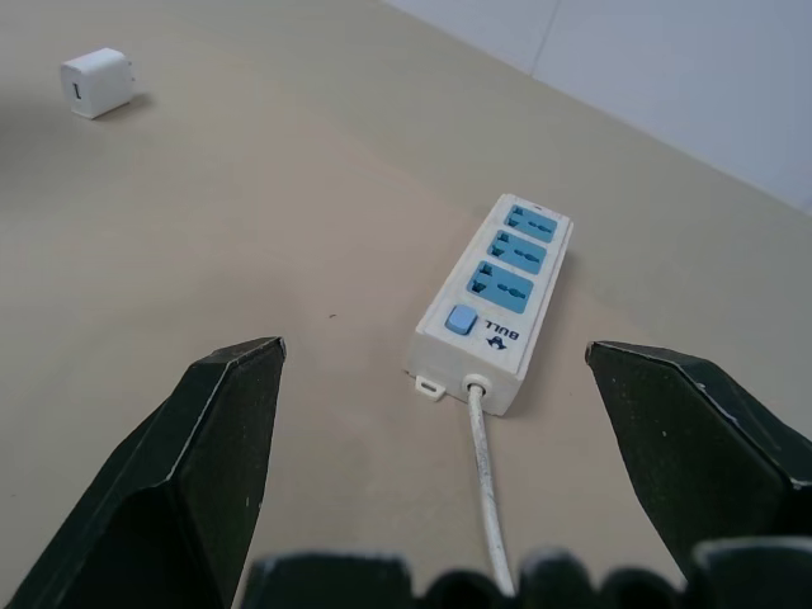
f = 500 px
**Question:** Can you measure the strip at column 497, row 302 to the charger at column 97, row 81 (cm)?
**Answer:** My estimate is 31.8 cm.

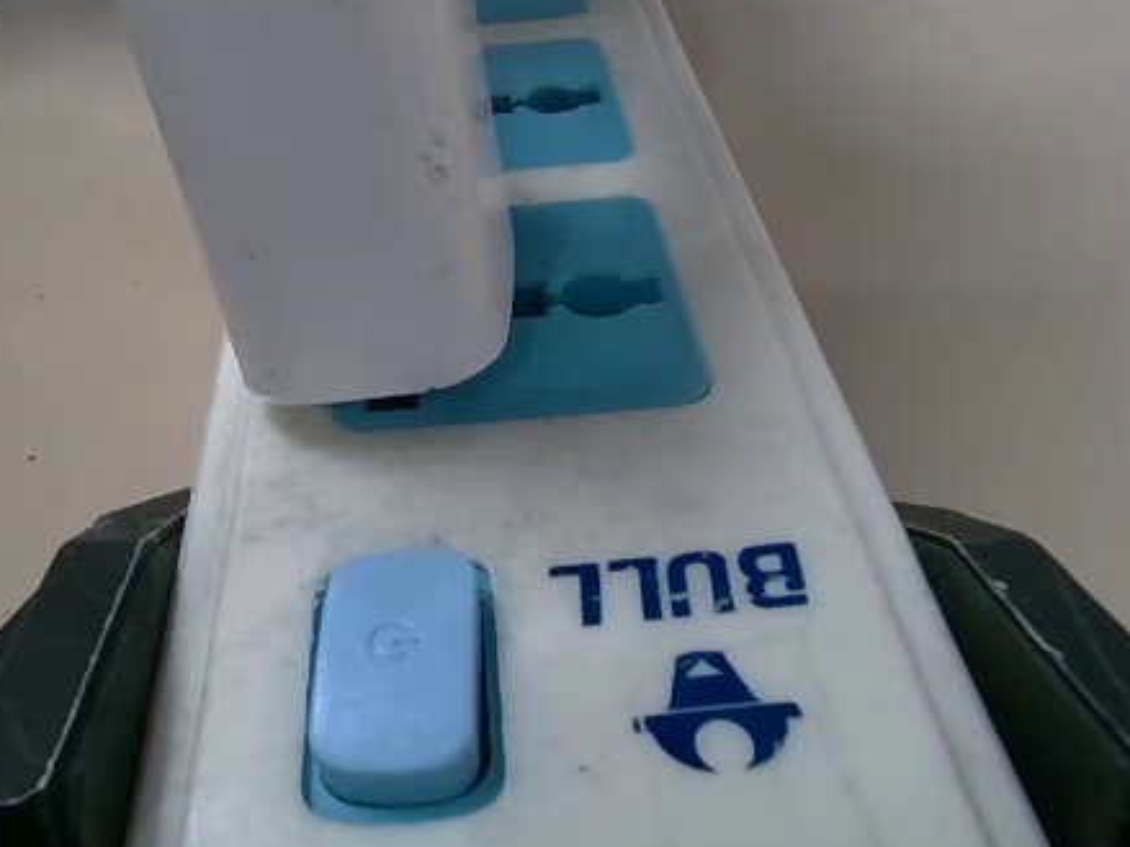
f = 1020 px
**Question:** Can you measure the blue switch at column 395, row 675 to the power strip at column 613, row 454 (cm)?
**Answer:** My estimate is 2.5 cm.

